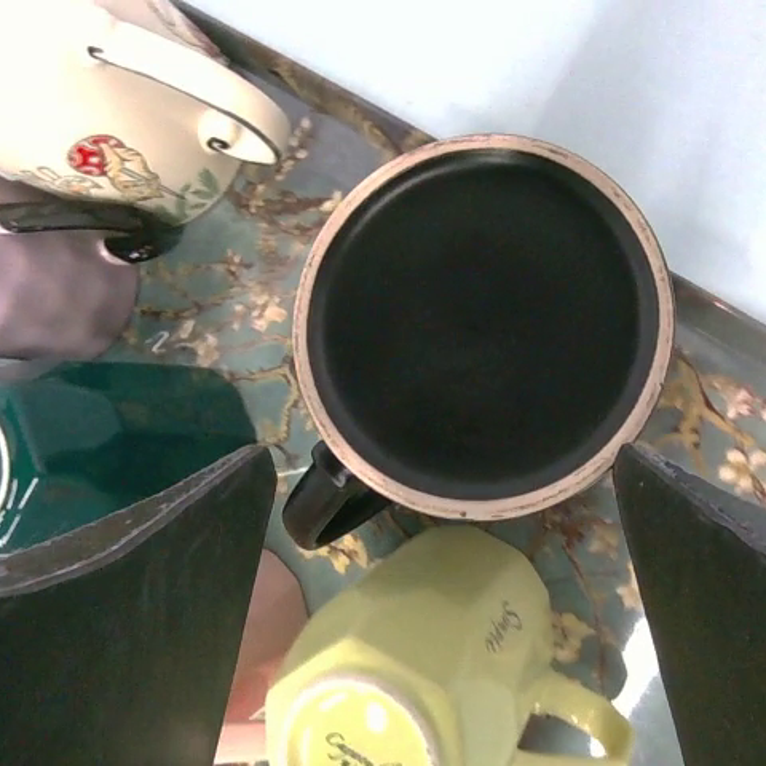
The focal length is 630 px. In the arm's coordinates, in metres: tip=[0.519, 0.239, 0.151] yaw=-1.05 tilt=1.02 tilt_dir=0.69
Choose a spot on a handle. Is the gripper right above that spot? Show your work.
Handle: pixel (329, 503)
Where the gripper would land: (467, 457)
Offset right in the picture ~ -0.046 m
Offset up in the picture ~ -0.014 m
Picture right, in the arm's axes = (cos(yaw), sin(yaw)) = (cos(-1.05), sin(-1.05)) = (0.498, -0.867)
Picture up, in the arm's axes = (-sin(yaw), cos(yaw)) = (0.867, 0.498)
Move = offset right * picture right + offset up * picture up = -0.046 * (0.498, -0.867) + (-0.014) * (0.867, 0.498) = (-0.035, 0.033) m
New position = tip + move = (0.519, 0.239) + (-0.035, 0.033) = (0.484, 0.272) m
Distance to move = sqrt((-0.035)**2 + 0.033**2) = 0.048 m
Lined up (within 0.02 m)? 0.048 >= 0.02, so no
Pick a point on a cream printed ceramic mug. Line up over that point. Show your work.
Cream printed ceramic mug: pixel (115, 104)
Where the gripper would land: (467, 457)
Offset right in the picture ~ -0.143 m
Offset up in the picture ~ 0.137 m
Picture right, in the arm's axes = (cos(yaw), sin(yaw)) = (cos(-1.05), sin(-1.05)) = (0.498, -0.867)
Picture up, in the arm's axes = (-sin(yaw), cos(yaw)) = (0.867, 0.498)
Move = offset right * picture right + offset up * picture up = -0.143 * (0.498, -0.867) + 0.137 * (0.867, 0.498) = (0.048, 0.192) m
New position = tip + move = (0.519, 0.239) + (0.048, 0.192) = (0.567, 0.431) m
Distance to move = sqrt(0.048**2 + 0.192**2) = 0.198 m
Lined up before the move (within 0.02 m)? 0.198 >= 0.02, so no
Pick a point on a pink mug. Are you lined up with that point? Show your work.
Pink mug: pixel (34, 275)
Where the gripper would land: (467, 457)
Offset right in the picture ~ -0.205 m
Offset up in the picture ~ 0.081 m
Picture right, in the arm's axes = (cos(yaw), sin(yaw)) = (cos(-1.05), sin(-1.05)) = (0.498, -0.867)
Picture up, in the arm's axes = (-sin(yaw), cos(yaw)) = (0.867, 0.498)
Move = offset right * picture right + offset up * picture up = -0.205 * (0.498, -0.867) + 0.081 * (0.867, 0.498) = (-0.032, 0.218) m
New position = tip + move = (0.519, 0.239) + (-0.032, 0.218) = (0.487, 0.457) m
Distance to move = sqrt((-0.032)**2 + 0.218**2) = 0.220 m
Lined up (within 0.02 m)? 0.220 >= 0.02, so no
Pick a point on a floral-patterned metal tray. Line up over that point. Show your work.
Floral-patterned metal tray: pixel (757, 415)
Where the gripper would land: (467, 457)
Offset right in the picture ~ 0.093 m
Offset up in the picture ~ 0.015 m
Picture right, in the arm's axes = (cos(yaw), sin(yaw)) = (cos(-1.05), sin(-1.05)) = (0.498, -0.867)
Picture up, in the arm's axes = (-sin(yaw), cos(yaw)) = (0.867, 0.498)
Move = offset right * picture right + offset up * picture up = 0.093 * (0.498, -0.867) + 0.015 * (0.867, 0.498) = (0.059, -0.073) m
New position = tip + move = (0.519, 0.239) + (0.059, -0.073) = (0.578, 0.166) m
Distance to move = sqrt(0.059**2 + (-0.073)**2) = 0.094 m
Lined up before the move (within 0.02 m)? 0.094 >= 0.02, so no
